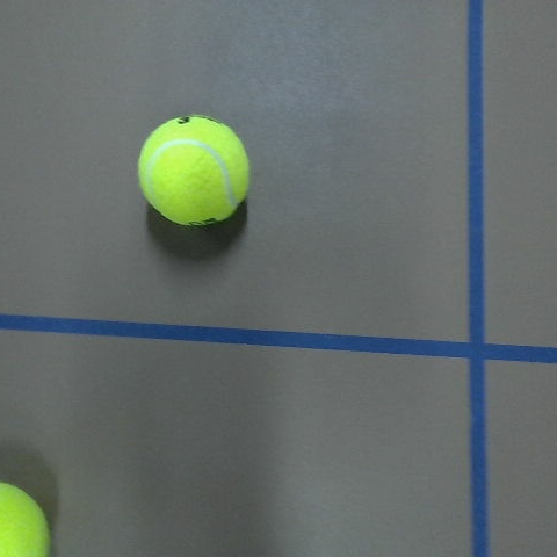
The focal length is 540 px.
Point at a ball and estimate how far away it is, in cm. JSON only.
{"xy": [195, 167], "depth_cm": 31.0}
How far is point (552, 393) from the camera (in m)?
0.34
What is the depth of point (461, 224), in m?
0.36
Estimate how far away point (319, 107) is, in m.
0.37
